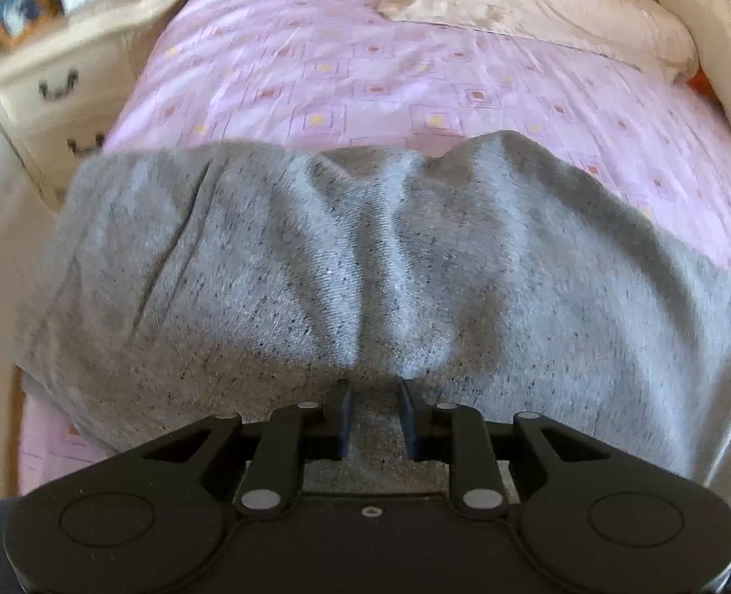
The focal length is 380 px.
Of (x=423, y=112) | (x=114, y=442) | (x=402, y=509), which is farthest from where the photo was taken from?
(x=423, y=112)

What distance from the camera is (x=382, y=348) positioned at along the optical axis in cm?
13.1

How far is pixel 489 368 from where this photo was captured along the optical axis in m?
0.13

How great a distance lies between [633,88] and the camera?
34.6cm

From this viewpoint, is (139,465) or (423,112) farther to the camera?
(423,112)

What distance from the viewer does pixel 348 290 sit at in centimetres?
13.9

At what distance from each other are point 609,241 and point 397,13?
341mm

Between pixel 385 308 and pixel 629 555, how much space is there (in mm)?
113

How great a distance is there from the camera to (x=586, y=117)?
27.6cm

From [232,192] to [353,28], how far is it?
0.28m

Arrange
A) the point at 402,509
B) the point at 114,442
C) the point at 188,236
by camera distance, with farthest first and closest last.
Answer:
the point at 188,236, the point at 114,442, the point at 402,509

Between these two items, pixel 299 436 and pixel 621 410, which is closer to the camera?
pixel 299 436

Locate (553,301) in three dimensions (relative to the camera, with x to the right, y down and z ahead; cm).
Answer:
(8.0, 0.2, 14.6)

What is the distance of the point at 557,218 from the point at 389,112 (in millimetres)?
136

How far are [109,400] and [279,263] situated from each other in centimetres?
8.5

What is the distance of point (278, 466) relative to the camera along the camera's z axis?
0.07 metres

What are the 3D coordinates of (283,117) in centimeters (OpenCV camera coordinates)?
(-5.5, -11.9, 22.6)

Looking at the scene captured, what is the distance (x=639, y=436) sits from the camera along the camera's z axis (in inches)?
4.88

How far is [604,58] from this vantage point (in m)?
0.37

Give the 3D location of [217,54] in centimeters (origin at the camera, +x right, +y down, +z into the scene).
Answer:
(-13.5, -22.0, 26.9)

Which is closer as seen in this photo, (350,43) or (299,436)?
(299,436)

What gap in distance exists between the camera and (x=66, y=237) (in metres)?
0.14

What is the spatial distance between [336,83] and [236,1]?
0.842 feet
